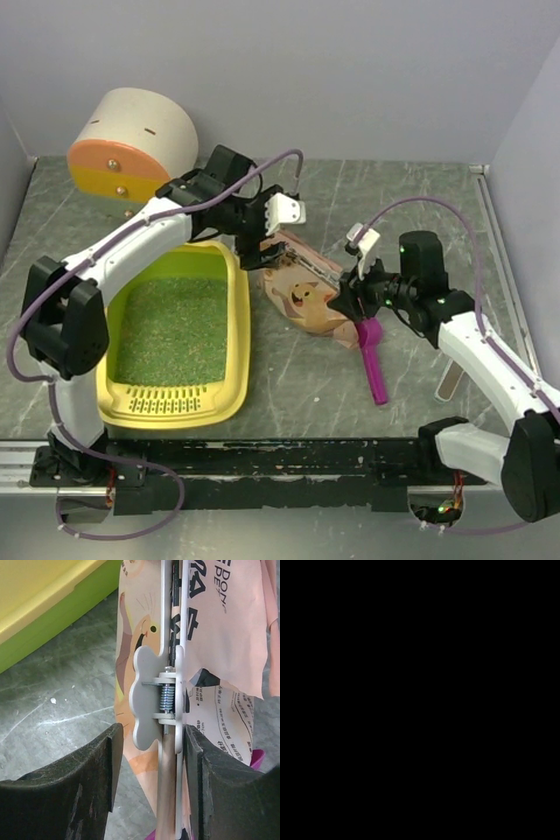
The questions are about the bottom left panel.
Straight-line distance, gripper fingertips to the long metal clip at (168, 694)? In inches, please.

About 1 inch.

